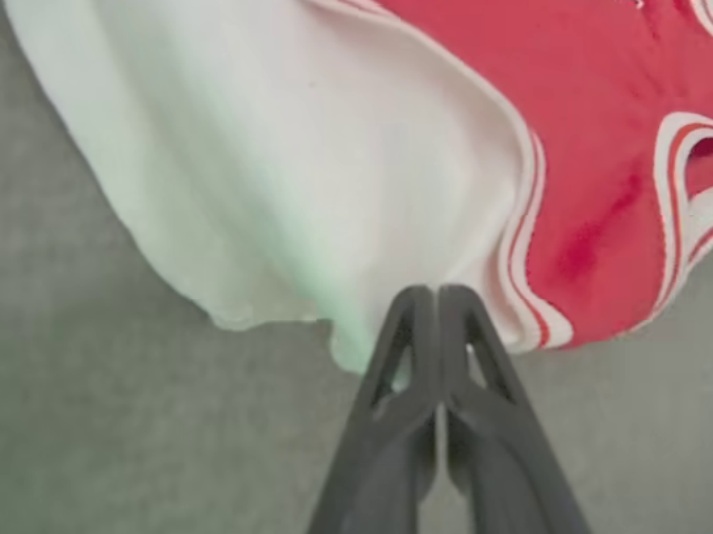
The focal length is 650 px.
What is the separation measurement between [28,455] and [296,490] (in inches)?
2.54

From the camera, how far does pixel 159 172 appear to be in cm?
15.2

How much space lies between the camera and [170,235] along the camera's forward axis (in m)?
0.15

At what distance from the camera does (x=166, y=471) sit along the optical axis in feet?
0.53

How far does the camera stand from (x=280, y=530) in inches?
6.81

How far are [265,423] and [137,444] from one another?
0.107 ft

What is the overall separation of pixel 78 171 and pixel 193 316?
0.05 m

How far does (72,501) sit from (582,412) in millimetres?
188

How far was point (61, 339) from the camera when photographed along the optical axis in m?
0.16

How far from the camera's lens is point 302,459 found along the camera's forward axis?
181mm

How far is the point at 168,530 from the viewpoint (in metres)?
0.16

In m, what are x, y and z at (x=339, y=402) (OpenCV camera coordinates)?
(-0.005, 0.038, 0.190)

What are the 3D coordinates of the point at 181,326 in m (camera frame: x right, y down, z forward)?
(-0.044, 0.015, 0.172)

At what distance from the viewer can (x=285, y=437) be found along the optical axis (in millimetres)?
180

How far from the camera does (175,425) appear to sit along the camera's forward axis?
16.5 cm

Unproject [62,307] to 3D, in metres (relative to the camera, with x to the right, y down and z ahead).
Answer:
(-0.067, 0.009, 0.158)
